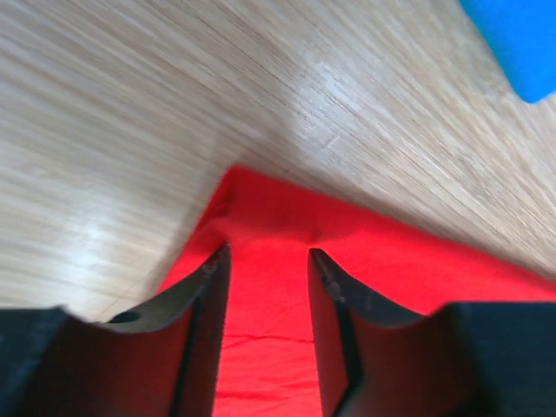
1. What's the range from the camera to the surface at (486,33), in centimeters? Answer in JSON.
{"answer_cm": 9.5}
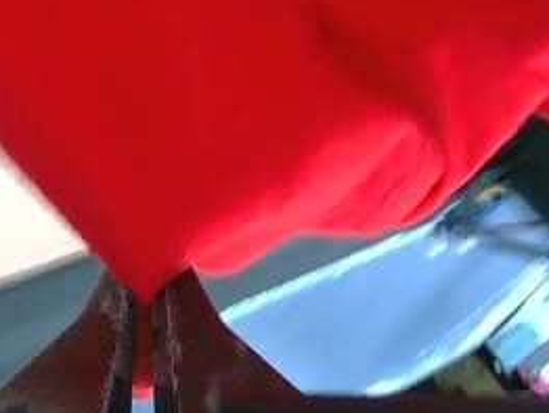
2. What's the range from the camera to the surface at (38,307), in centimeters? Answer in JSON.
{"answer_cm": 36.1}
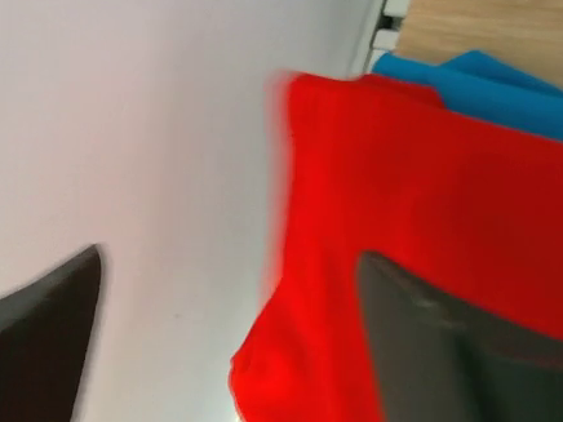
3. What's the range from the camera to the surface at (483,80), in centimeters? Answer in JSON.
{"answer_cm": 19.5}
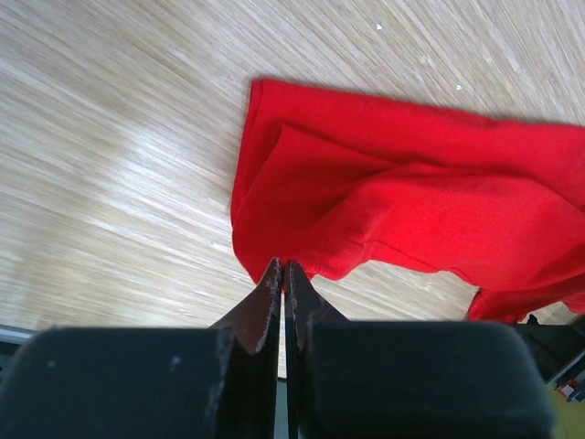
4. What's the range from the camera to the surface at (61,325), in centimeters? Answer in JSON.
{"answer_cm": 25.7}
